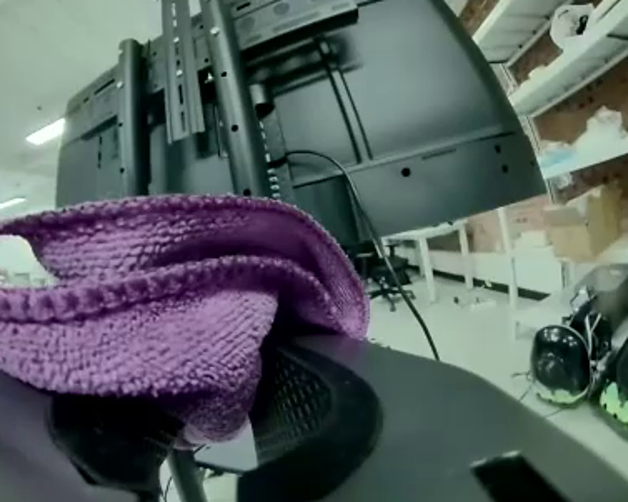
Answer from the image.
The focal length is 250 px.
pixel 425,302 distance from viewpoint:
2.666 meters
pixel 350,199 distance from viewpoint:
0.365 meters
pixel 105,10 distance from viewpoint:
0.840 meters
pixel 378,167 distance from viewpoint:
0.362 meters
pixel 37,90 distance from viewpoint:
1.097 meters
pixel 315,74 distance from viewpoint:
0.391 meters
